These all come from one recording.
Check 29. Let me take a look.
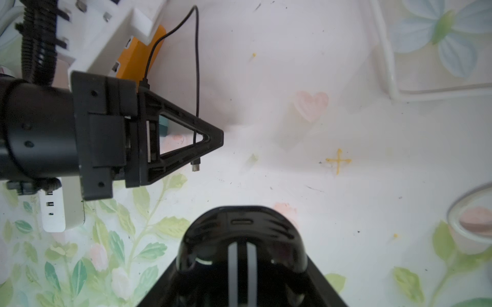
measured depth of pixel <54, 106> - 0.102 m
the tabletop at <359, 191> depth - 0.193 m
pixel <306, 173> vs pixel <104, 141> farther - Pixel <306, 173>
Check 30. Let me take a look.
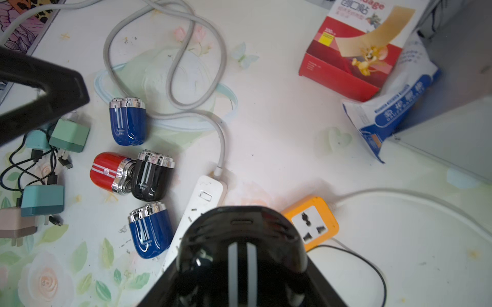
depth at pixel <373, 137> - 0.226 m
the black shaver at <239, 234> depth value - 0.065 m
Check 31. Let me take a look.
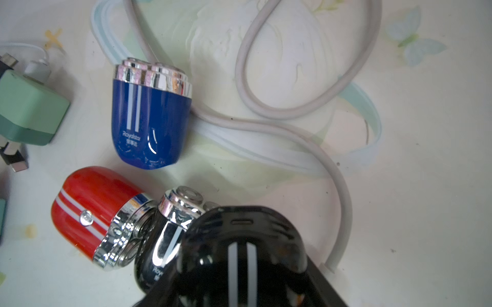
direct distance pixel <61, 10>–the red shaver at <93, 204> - 0.189 m
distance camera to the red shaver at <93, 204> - 0.121 m
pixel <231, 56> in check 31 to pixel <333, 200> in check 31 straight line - 0.144 m
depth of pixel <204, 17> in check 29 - 0.215 m
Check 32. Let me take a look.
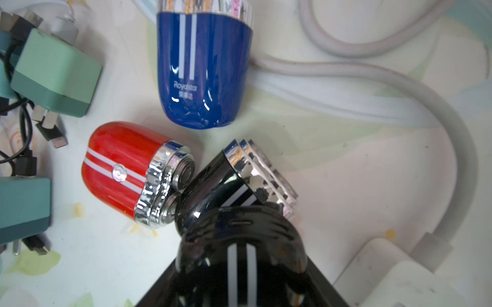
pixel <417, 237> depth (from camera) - 0.110 m
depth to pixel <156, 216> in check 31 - 0.119 m
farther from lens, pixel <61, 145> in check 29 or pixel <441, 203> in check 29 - Pixel <441, 203> in check 29
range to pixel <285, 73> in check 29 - 0.201 m
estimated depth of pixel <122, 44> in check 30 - 0.327 m
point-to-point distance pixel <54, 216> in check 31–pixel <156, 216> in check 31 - 0.079 m
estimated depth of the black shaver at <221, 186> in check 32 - 0.096 m
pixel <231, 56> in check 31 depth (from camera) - 0.152 m
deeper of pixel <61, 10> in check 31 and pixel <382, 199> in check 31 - Pixel <61, 10> in check 31
